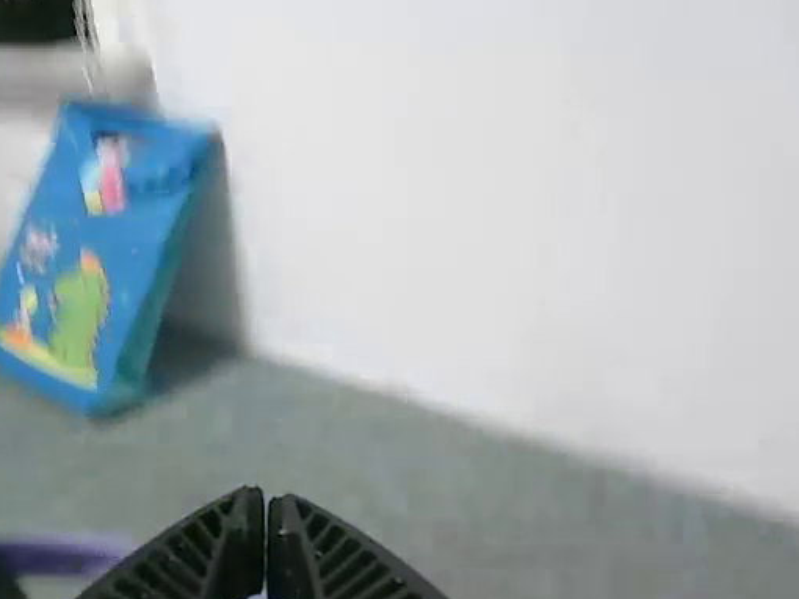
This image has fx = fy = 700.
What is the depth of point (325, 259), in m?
0.584
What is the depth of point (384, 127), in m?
0.498
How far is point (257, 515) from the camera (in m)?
0.125
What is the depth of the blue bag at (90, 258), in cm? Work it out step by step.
Physical size ≈ 26.9 cm
Endpoints: (49, 395), (135, 109)
Apparent size = √((135 − 49)² + (395 − 109)²) = 299 px
Depth = focal length × physical size / apparent size = 700 × 26.9 / 299 = 63.0 cm
